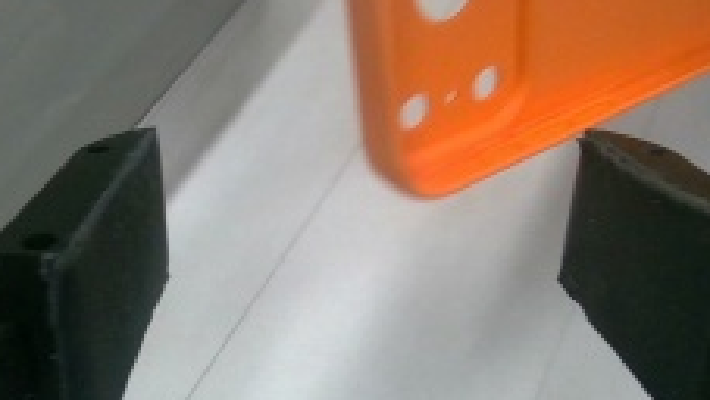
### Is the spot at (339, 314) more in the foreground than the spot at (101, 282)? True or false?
False.

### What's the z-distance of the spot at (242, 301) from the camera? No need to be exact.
About 21 cm.

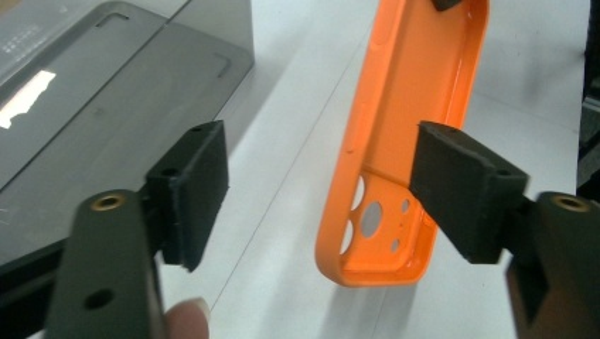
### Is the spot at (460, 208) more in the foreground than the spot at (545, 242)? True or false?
False.

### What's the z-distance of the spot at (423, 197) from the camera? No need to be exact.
About 11 cm.

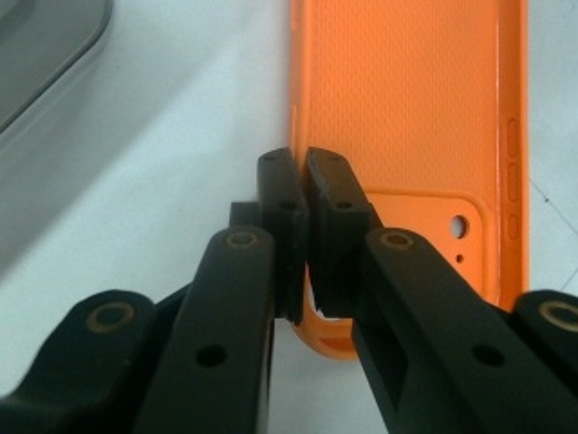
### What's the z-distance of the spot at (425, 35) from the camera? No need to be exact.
About 12 cm.

